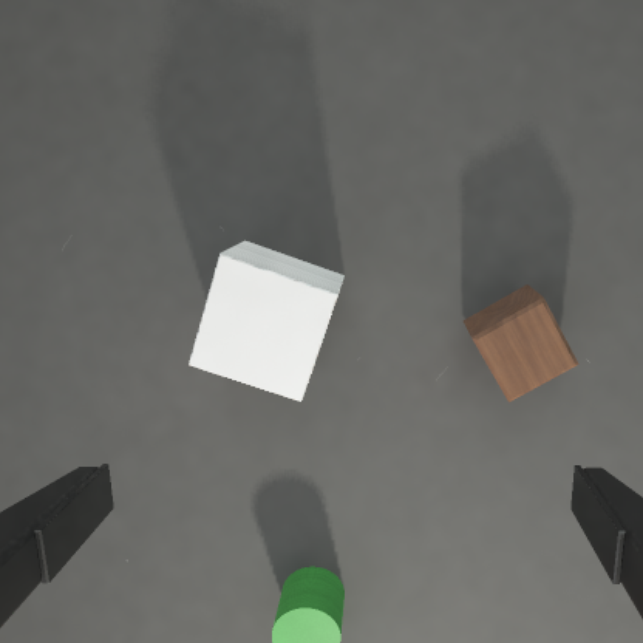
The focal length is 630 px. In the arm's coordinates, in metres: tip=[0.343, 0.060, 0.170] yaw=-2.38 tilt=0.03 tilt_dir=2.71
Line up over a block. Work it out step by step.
Block: pixel (265, 319)
Going straight down, the gripper lands at: (362, 334)
Offset right in the image: about -0.032 m
Offset up in the image: about 0.016 m
Image right, in the arm's axes = (cos(yaw), sin(yaw)) = (cos(-2.38), sin(-2.38)) = (-0.724, -0.690)
Image up, in the arm's axes = (-sin(yaw), cos(yaw)) = (0.690, -0.724)
Move = offset right * image right + offset up * image up = -0.032 * (-0.724, -0.690) + 0.016 * (0.690, -0.724) = (0.034, 0.010) m
Goal = tip + move = (0.343, 0.060) + (0.034, 0.010) = (0.377, 0.070) m
Distance to move = sqrt(0.034^2 + 0.010^2) = 0.035 m
Lined up already (within 0.02 m)? 0.035 >= 0.02, so no
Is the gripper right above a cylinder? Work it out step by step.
Cylinder: pixel (309, 617)
Going straight down, the gripper lands at: (362, 334)
Offset right in the image: about -0.023 m
Offset up in the image: about -0.115 m
Image right, in the arm's axes = (cos(yaw), sin(yaw)) = (cos(-2.38), sin(-2.38)) = (-0.724, -0.690)
Image up, in the arm's axes = (-sin(yaw), cos(yaw)) = (0.690, -0.724)
Move = offset right * image right + offset up * image up = -0.023 * (-0.724, -0.690) + (-0.115) * (0.690, -0.724) = (-0.063, 0.099) m
Goal = tip + move = (0.343, 0.060) + (-0.063, 0.099) = (0.280, 0.159) m
Distance to move = sqrt((-0.063)^2 + 0.099^2) = 0.117 m
Lined up (within 0.02 m)? 0.117 >= 0.02, so no
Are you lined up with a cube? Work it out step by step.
Cube: pixel (521, 342)
Going straight down, the gripper lands at: (362, 334)
Offset right in the image: about 0.059 m
Offset up in the image: about 0.004 m
Image right, in the arm's axes = (cos(yaw), sin(yaw)) = (cos(-2.38), sin(-2.38)) = (-0.724, -0.690)
Image up, in the arm's axes = (-sin(yaw), cos(yaw)) = (0.690, -0.724)
Move = offset right * image right + offset up * image up = 0.059 * (-0.724, -0.690) + 0.004 * (0.690, -0.724) = (-0.040, -0.044) m
Goal = tip + move = (0.343, 0.060) + (-0.040, -0.044) = (0.303, 0.016) m
Distance to move = sqrt((-0.040)^2 + (-0.044)^2) = 0.059 m
Lined up (within 0.02 m)? 0.059 >= 0.02, so no
